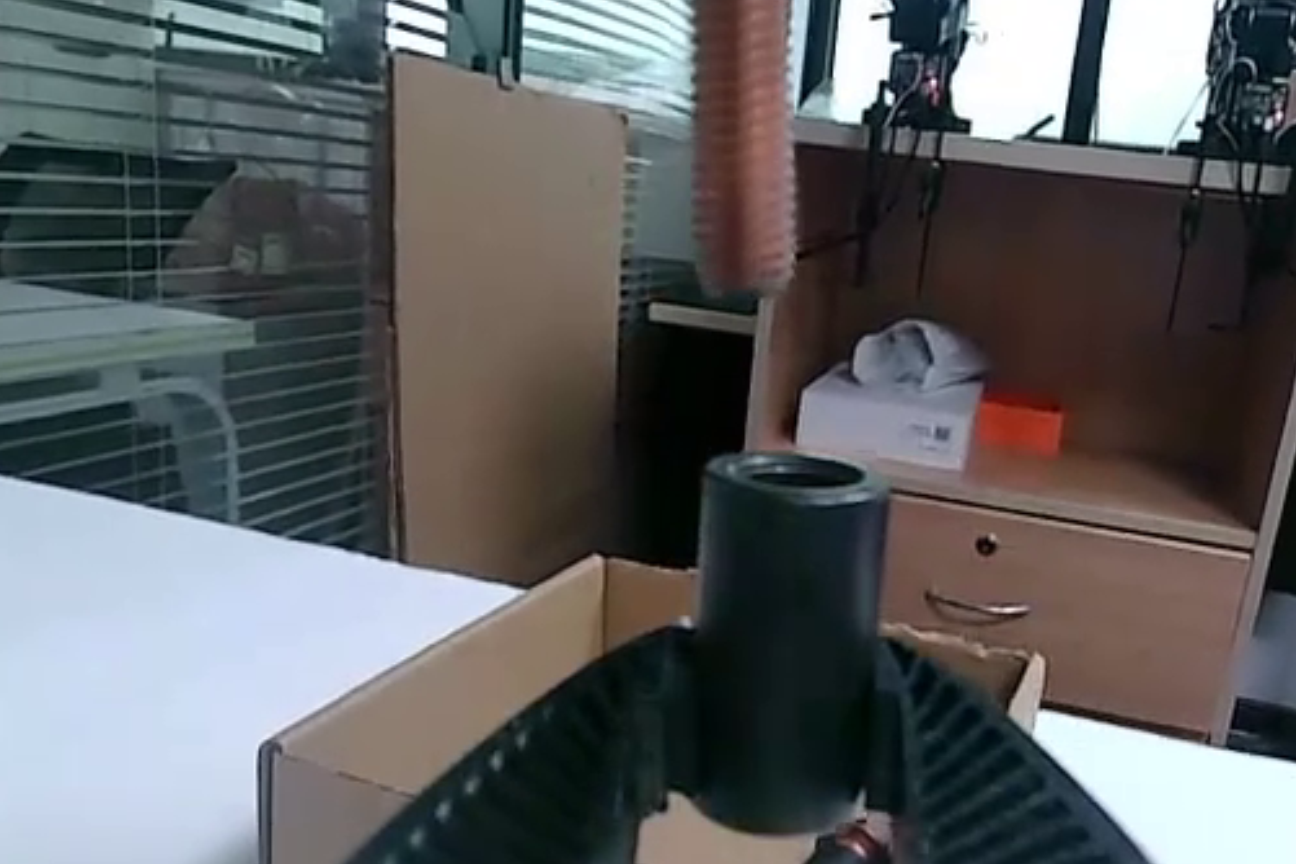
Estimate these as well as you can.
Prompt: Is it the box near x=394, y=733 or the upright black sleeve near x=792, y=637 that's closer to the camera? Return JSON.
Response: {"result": "upright black sleeve"}

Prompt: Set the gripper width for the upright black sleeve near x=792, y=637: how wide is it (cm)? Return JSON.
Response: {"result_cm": 2.0}

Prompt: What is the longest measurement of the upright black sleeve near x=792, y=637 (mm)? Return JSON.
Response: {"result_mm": 41}

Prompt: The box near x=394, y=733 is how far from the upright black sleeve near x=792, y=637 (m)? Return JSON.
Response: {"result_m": 0.214}

